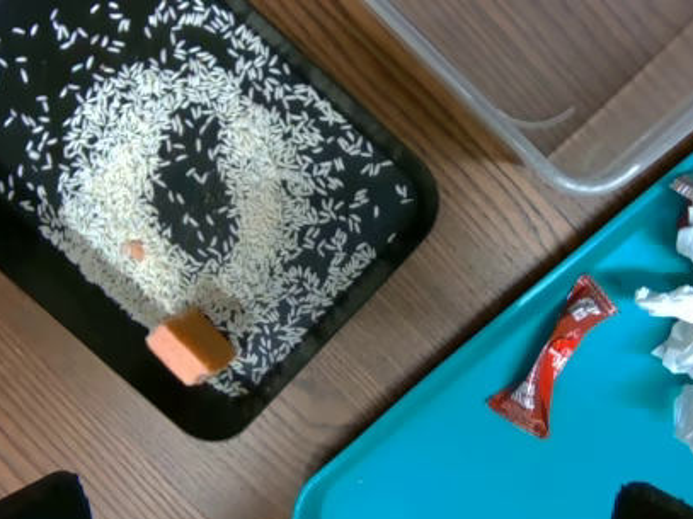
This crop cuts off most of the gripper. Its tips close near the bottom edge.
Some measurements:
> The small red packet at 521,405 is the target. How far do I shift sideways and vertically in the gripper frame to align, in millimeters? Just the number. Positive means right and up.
91, -102
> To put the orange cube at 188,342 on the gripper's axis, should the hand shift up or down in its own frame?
down
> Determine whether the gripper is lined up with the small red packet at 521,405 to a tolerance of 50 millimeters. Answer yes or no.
no
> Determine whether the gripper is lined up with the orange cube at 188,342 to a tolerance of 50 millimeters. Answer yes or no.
no
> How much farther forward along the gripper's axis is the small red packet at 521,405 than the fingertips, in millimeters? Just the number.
168
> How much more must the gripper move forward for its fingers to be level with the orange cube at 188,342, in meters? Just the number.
0.181
